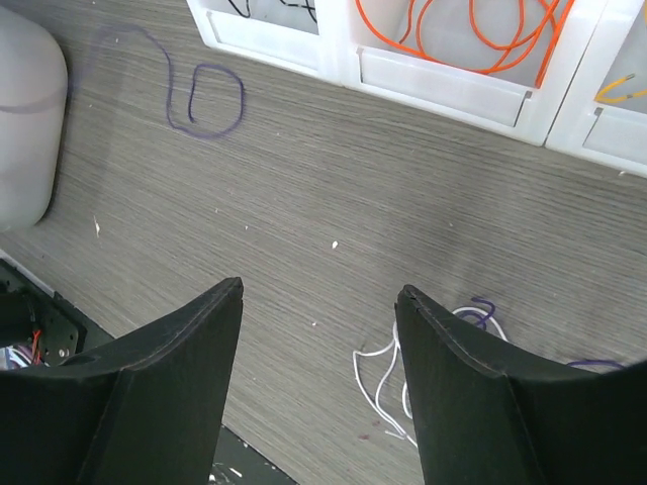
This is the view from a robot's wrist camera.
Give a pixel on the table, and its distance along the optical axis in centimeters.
(207, 99), 33 centimetres
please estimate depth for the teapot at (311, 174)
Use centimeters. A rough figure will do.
Not in the image.
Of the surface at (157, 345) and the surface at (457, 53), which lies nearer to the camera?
The surface at (157, 345).
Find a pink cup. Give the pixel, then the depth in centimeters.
Pink cup not visible.
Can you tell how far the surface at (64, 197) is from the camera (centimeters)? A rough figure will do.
44 centimetres.
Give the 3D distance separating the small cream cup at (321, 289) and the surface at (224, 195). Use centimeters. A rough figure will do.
No small cream cup visible.
